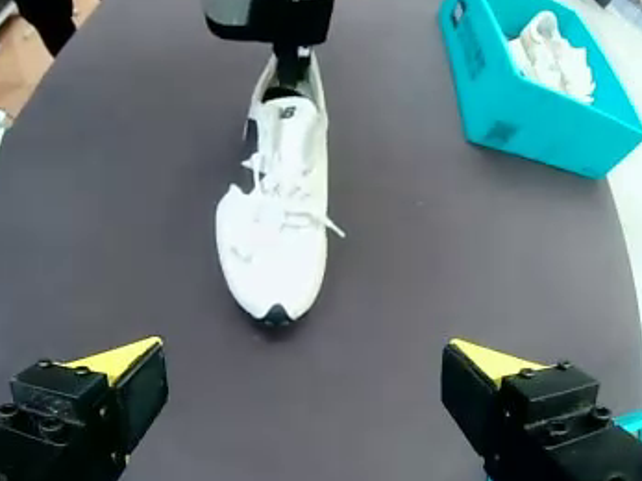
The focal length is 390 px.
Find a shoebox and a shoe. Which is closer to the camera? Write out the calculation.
Shoebox: pixel (515, 115), depth ≈ 47.1 cm
Shoe: pixel (272, 221), depth ≈ 34.3 cm
Depths: 34.3 < 47.1
Closer to the camera: shoe
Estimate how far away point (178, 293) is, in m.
0.363
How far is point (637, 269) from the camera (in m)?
0.489
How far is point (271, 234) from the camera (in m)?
0.340
